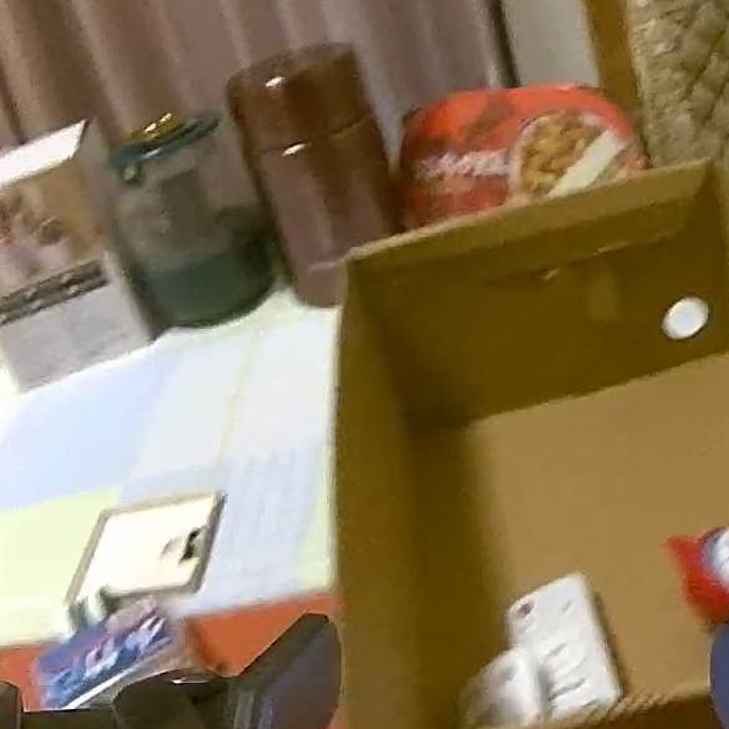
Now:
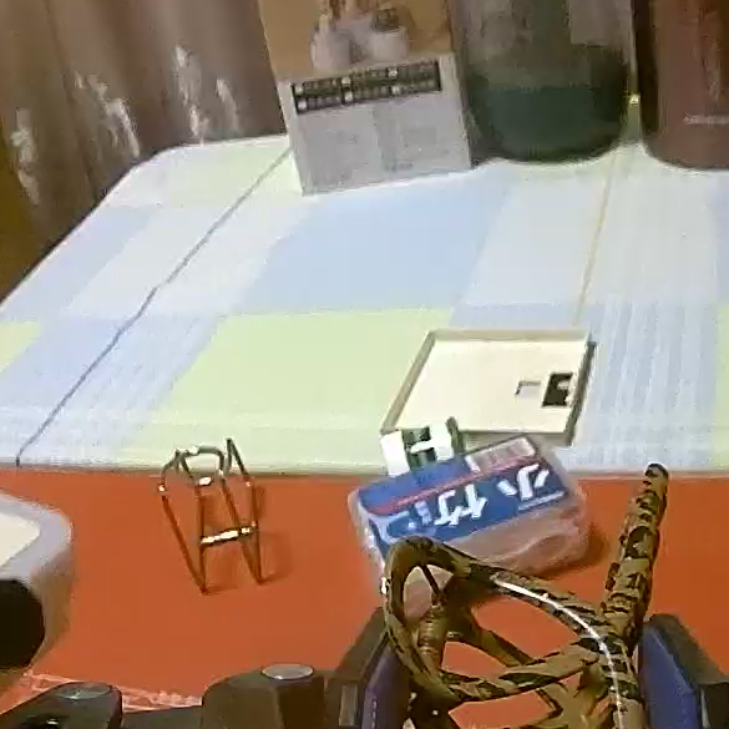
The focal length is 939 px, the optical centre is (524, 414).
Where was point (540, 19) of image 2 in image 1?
[175, 205]
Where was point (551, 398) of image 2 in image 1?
[186, 553]
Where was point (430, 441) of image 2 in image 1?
[86, 610]
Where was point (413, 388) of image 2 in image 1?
[90, 562]
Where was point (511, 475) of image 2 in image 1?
[136, 629]
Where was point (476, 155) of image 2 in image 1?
[153, 330]
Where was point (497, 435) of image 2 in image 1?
[138, 595]
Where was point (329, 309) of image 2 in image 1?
[34, 501]
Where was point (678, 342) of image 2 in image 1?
[289, 483]
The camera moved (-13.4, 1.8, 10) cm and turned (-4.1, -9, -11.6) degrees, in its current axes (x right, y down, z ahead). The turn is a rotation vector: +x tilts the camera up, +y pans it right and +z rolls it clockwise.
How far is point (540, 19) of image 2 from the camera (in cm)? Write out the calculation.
Same point in image 1: (175, 205)
Lens distortion: too large to triangulate
Depth by eye ~ 60.9 cm
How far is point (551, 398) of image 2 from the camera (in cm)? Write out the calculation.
Same point in image 1: (186, 553)
Lens distortion: too large to triangulate
Depth by eye ~ 44.4 cm
